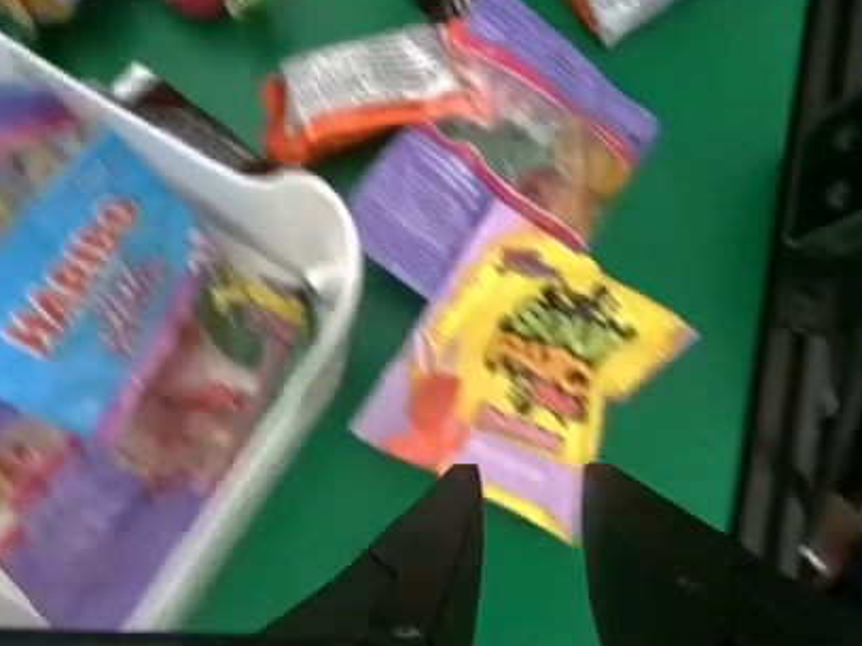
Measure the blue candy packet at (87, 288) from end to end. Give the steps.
Actual span ≈ 6.9 cm
Opposite edges: (3, 401), (166, 184)
Span in pixels = √((166 - 3)² + (401 - 184)²) = 271 px
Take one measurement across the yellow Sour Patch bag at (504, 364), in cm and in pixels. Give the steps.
Actual span ≈ 6.0 cm
Opposite edges: (424, 316), (603, 425)
Span in pixels = √((603 - 424)² + (425 - 316)²) = 210 px
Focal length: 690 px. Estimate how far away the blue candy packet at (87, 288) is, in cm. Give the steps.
Distance = focal length × actual span / span in pixels = 690 × 6.9 / 271 = 17.6 cm
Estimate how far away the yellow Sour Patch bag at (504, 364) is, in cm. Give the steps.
Distance = focal length × actual span / span in pixels = 690 × 6.0 / 210 = 19.7 cm
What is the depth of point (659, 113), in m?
0.231
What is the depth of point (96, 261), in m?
0.174
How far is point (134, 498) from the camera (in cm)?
18.9
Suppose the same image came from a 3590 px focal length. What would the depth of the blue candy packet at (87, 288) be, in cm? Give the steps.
Distance = focal length × actual span / span in pixels = 3590 × 6.9 / 271 = 91.4 cm
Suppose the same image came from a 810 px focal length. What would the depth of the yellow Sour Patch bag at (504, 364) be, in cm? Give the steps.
Distance = focal length × actual span / span in pixels = 810 × 6.0 / 210 = 23.1 cm
